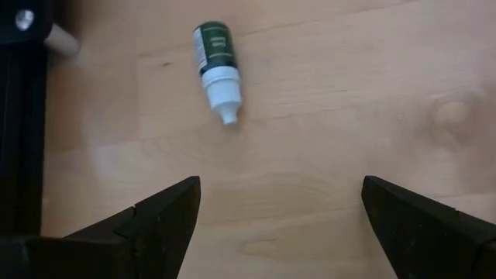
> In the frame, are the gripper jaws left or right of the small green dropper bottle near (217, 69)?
right
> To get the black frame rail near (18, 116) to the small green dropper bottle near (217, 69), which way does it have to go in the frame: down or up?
up
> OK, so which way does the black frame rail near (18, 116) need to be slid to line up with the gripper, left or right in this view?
right
